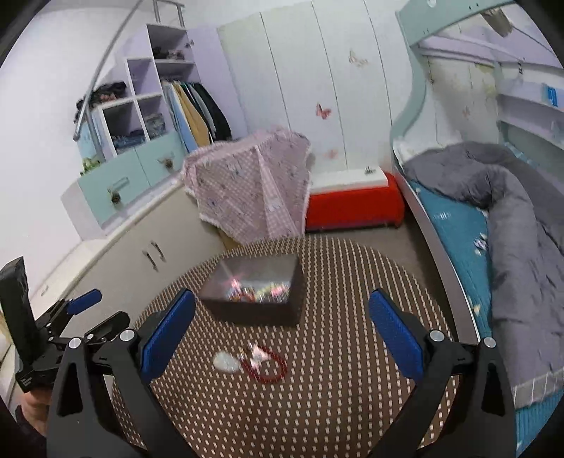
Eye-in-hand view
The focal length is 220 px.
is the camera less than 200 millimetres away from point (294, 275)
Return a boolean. False
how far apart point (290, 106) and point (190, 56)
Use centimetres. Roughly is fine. 96 centimetres.
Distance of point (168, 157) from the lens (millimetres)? 1097 millimetres.
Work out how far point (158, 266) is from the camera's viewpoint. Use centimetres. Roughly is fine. 90 centimetres.
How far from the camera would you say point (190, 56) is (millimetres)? 1226 millimetres.
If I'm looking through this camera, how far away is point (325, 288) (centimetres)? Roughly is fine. 34 centimetres.
